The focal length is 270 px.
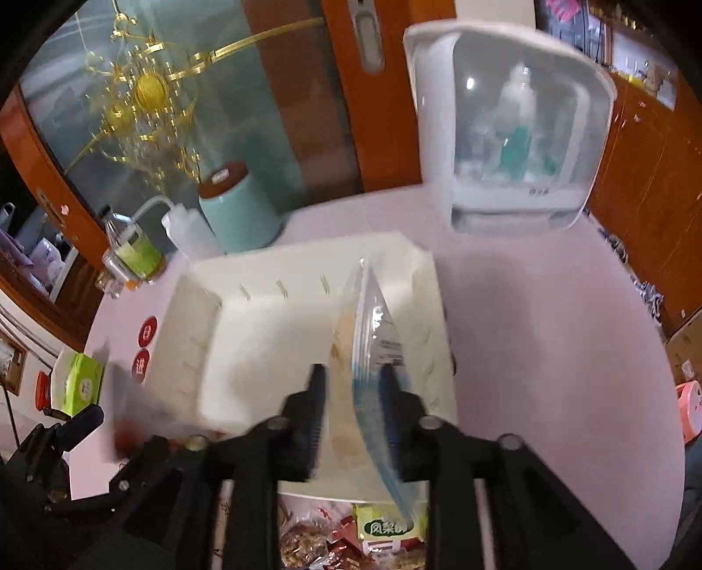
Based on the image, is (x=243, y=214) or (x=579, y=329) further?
(x=243, y=214)

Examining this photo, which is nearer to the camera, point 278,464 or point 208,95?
point 278,464

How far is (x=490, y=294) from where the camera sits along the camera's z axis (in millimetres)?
311

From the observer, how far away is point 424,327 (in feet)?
0.93

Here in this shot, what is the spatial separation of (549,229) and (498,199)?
5.95 inches

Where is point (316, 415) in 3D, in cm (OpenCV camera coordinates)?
(-1.3, 4.1, 8.9)

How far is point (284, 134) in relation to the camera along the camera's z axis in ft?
1.29

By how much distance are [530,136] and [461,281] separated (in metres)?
0.22

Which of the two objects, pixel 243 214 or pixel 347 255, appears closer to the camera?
pixel 347 255

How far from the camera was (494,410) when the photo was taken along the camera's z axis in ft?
0.78

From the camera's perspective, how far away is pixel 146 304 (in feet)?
1.41

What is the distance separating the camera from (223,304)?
0.38 metres

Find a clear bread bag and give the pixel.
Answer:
(368, 333)

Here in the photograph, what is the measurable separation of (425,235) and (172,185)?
1.622ft

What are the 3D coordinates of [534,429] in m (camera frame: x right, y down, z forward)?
(0.196, 0.137, 0.213)

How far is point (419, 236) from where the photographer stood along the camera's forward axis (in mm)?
385

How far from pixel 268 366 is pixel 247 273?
122 mm

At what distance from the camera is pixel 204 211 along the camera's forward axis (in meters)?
0.36
